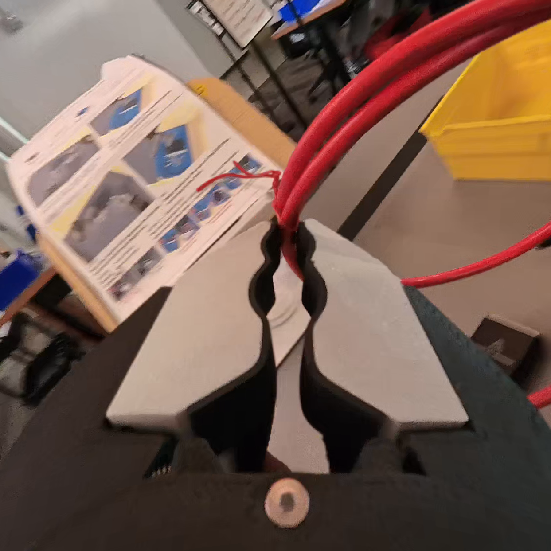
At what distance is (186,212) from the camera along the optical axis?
0.479 meters

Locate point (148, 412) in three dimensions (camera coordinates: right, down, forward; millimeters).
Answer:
(-23, 24, 67)

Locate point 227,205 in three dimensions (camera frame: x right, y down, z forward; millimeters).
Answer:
(-62, -93, 467)

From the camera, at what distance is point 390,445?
60 mm

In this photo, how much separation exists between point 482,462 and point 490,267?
6.19 inches

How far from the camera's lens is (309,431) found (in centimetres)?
42.1

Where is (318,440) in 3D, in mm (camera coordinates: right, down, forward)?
(49, 183, 407)

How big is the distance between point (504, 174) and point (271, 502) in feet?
1.729

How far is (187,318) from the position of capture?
0.086m

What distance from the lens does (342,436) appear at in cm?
7.4

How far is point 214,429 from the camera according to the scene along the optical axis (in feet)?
0.226

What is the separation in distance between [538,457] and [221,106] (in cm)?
53.0

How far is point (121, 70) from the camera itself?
0.607 m

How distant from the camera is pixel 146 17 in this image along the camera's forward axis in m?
4.033

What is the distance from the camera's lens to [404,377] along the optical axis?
0.071 metres
